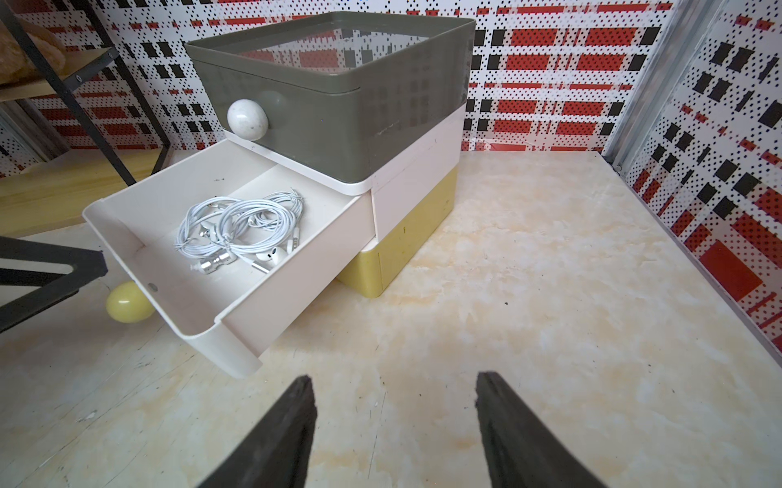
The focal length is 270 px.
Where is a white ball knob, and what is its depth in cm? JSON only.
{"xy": [248, 123], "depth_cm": 21.2}
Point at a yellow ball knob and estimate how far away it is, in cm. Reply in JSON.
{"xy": [128, 307], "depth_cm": 19.4}
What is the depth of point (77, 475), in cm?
21.4
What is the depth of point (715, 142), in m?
0.37
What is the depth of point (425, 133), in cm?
26.3
